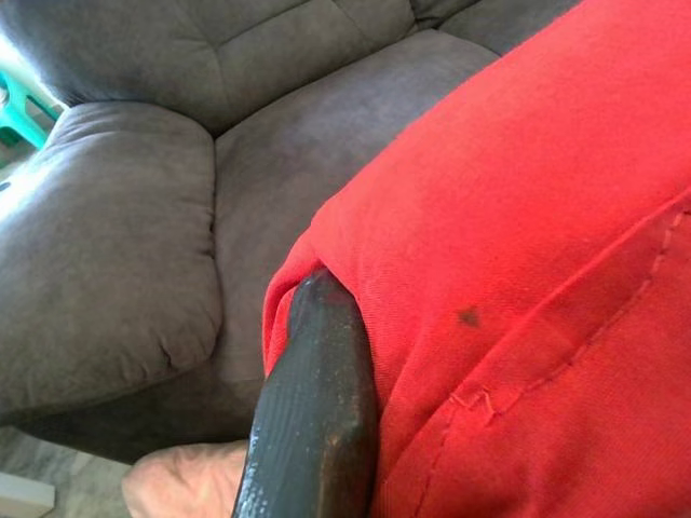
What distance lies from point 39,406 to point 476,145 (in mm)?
480

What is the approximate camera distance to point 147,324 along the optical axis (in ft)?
1.368

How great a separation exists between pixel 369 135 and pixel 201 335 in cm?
33.8

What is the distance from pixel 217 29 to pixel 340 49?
0.726 feet

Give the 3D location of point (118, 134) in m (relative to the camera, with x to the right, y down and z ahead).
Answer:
(-0.362, -0.195, 0.682)

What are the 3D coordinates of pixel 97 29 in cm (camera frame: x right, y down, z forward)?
(-42.1, -38.4, 72.7)

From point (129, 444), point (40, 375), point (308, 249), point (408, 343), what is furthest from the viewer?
point (129, 444)

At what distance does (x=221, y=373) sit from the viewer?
1.624 feet

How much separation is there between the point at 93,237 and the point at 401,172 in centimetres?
48.1

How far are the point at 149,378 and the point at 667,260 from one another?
0.455 m

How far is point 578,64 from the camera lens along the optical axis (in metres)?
0.068

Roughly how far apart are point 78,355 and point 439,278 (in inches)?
16.84

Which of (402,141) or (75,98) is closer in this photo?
(402,141)

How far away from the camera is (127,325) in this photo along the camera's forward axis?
40.8 centimetres

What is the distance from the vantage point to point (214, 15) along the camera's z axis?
75.2cm

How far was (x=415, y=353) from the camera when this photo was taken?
60 mm

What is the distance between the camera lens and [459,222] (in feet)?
0.202

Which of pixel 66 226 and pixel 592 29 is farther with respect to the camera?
pixel 66 226

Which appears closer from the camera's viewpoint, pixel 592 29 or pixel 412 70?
pixel 592 29

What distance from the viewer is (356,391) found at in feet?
0.197

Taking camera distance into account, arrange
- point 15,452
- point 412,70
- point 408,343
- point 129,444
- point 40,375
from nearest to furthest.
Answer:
point 408,343, point 40,375, point 129,444, point 412,70, point 15,452

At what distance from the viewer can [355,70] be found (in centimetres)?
78.4

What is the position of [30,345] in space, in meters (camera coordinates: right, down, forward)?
(-0.283, 0.078, 0.387)
